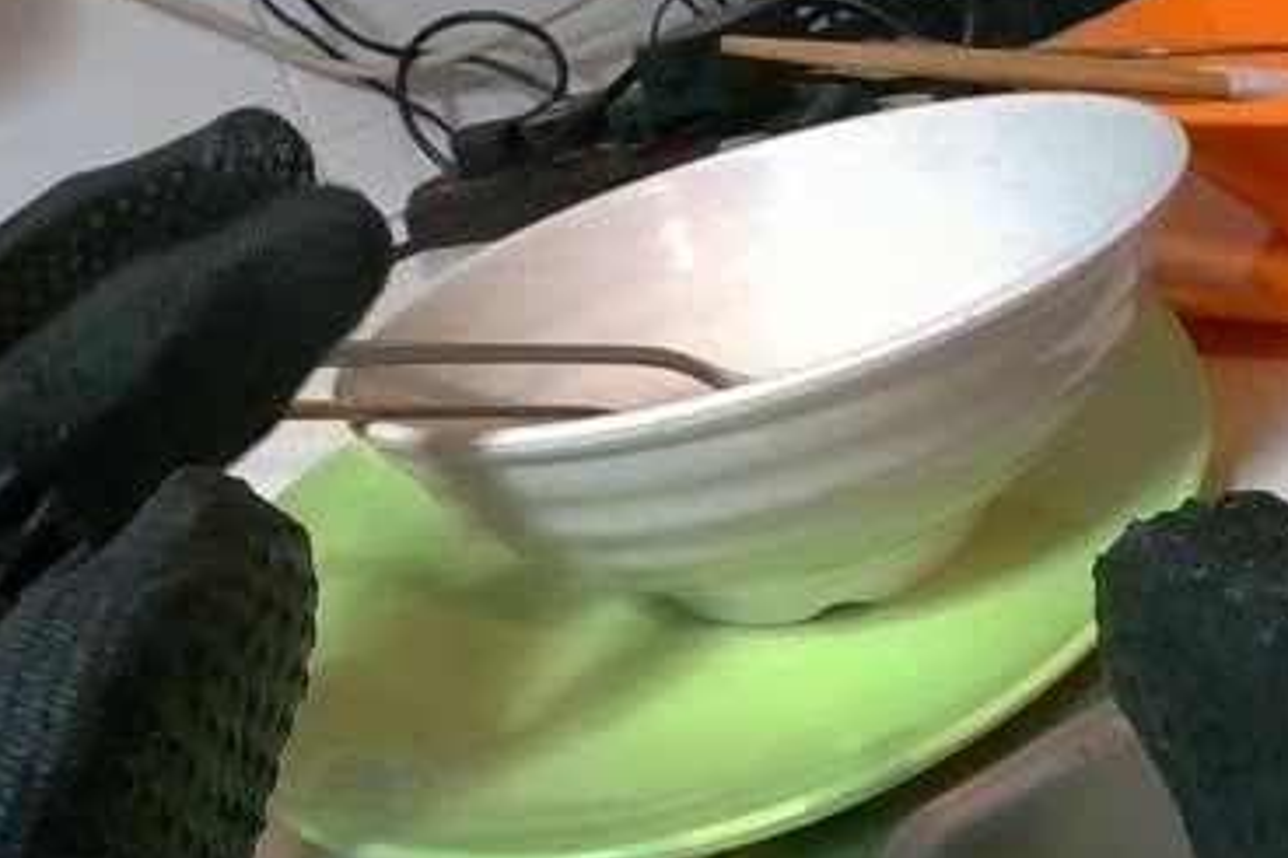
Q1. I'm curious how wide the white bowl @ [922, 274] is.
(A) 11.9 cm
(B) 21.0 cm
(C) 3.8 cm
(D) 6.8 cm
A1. A

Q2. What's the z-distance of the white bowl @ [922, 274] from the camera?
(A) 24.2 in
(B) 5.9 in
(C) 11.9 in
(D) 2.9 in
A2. C

